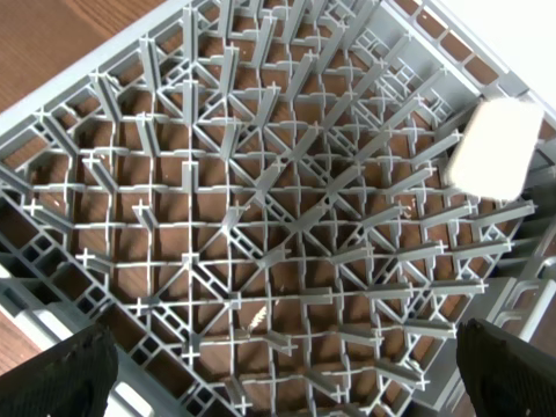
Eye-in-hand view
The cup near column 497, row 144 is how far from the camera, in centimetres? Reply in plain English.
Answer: The z-distance from the camera to the cup near column 497, row 144 is 36.8 cm.
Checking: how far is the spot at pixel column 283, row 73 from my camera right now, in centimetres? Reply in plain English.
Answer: From the lens, the spot at pixel column 283, row 73 is about 44.6 cm away.
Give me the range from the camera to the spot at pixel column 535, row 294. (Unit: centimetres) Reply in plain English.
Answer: As far as I can tell, the spot at pixel column 535, row 294 is 34.7 cm from the camera.
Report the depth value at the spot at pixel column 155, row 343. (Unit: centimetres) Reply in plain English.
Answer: In camera coordinates, the spot at pixel column 155, row 343 has a depth of 35.4 cm.
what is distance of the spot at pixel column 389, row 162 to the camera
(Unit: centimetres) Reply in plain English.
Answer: The spot at pixel column 389, row 162 appears at a camera distance of 44.3 cm.
